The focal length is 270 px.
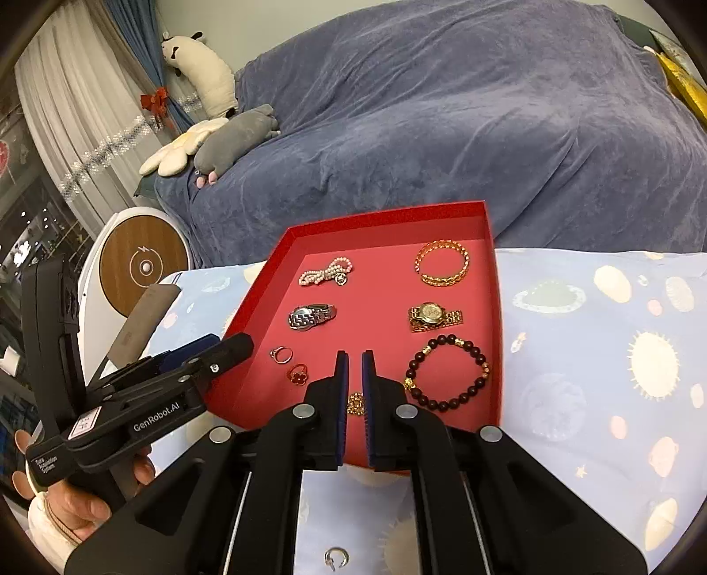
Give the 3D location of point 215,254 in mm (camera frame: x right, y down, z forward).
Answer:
(-614, -144, 1094)

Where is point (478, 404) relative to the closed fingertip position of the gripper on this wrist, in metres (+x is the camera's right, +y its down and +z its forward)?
(0.088, 0.047, 0.038)

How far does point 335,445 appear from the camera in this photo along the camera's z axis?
68 mm

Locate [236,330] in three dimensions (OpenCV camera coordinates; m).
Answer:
(-0.120, 0.044, 0.258)

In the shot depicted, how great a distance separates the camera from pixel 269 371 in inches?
10.20

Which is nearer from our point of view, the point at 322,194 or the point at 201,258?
the point at 322,194

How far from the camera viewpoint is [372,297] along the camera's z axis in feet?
0.912

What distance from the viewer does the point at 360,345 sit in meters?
0.245

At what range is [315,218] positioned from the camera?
82.2 cm

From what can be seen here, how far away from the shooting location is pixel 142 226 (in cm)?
86.7

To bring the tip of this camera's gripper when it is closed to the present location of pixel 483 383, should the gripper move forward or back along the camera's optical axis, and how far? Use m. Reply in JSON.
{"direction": "forward", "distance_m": 0.043}

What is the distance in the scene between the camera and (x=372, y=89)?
82.3 centimetres

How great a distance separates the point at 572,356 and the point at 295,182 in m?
0.789

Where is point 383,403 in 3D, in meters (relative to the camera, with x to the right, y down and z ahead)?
(0.010, 0.039, 0.085)

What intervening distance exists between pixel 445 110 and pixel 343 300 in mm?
633

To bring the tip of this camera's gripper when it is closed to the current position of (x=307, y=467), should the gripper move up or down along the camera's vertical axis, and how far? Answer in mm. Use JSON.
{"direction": "down", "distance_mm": 17}

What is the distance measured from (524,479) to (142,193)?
1.556 metres

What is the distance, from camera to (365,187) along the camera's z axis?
696mm

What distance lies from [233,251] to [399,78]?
93.7 cm

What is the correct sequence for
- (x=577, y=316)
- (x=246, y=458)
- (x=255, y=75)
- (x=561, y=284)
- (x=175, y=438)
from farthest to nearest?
(x=255, y=75), (x=175, y=438), (x=561, y=284), (x=577, y=316), (x=246, y=458)

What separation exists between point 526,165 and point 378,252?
478 millimetres

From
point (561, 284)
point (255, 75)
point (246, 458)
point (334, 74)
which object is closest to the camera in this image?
point (246, 458)

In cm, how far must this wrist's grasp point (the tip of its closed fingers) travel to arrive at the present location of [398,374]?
9.5

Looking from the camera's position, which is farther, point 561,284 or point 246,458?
point 561,284

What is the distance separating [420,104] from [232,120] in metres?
0.819

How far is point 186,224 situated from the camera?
3.418 feet

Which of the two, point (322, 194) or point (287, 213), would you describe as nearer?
point (322, 194)
